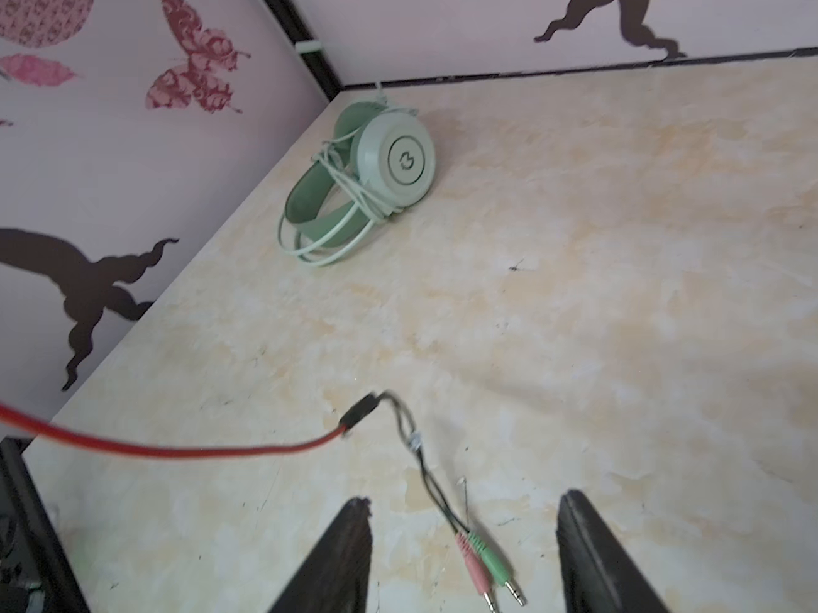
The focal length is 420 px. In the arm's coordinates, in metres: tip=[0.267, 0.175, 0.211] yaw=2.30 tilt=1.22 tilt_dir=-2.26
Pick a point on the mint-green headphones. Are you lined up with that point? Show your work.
Mint-green headphones: pixel (377, 156)
Where the gripper would land if it went straight down: (597, 610)
Offset right in the picture ≈ -0.139 m
Offset up in the picture ≈ 0.367 m
Picture right, in the arm's axes = (cos(yaw), sin(yaw)) = (cos(2.30), sin(2.30)) = (-0.666, 0.746)
Picture up, in the arm's axes = (-sin(yaw), cos(yaw)) = (-0.746, -0.666)
Move = offset right × picture right + offset up × picture up = -0.139 × (-0.666, 0.746) + 0.367 × (-0.746, -0.666) = (-0.181, -0.348) m
New position = tip + move = (0.267, 0.175) + (-0.181, -0.348) = (0.086, -0.173) m
Distance to move = √((-0.181)² + (-0.348)²) = 0.392 m
Lined up (within 0.02 m)? 0.392 ≥ 0.02, so no
